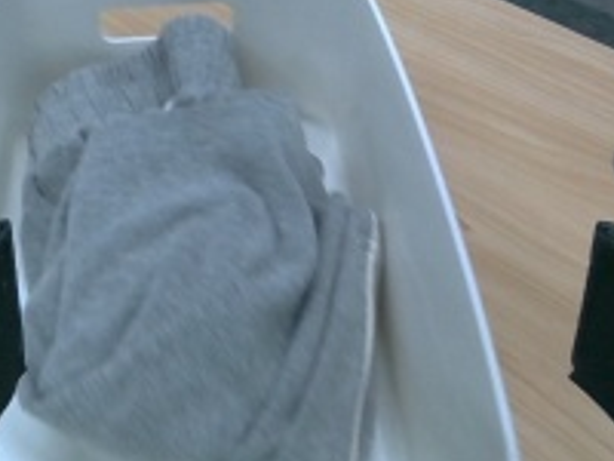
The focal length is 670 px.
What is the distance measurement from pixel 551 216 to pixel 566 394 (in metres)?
0.099

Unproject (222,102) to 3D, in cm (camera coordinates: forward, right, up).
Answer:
(30.2, -3.9, 5.8)

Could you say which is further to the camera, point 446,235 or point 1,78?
point 1,78

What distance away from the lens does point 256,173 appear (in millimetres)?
284

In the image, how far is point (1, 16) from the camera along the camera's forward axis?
31.5 centimetres

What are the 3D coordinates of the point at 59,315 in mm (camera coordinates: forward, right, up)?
(253, -97, -33)

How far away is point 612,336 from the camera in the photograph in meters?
0.093

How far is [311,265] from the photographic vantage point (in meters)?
0.274

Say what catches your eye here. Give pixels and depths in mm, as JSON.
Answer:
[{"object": "grey cloth", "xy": [207, 287], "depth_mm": 252}]

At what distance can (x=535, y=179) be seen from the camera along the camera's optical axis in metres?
0.381

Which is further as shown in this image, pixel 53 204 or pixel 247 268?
pixel 53 204

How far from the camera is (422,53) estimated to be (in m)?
0.436

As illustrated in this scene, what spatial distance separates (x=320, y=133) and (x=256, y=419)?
188 millimetres

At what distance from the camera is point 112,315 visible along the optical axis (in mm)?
245

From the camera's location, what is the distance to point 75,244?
0.864ft

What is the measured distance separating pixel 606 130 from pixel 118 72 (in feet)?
0.924

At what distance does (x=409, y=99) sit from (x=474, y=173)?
119 millimetres

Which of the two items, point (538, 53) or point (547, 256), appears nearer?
point (547, 256)
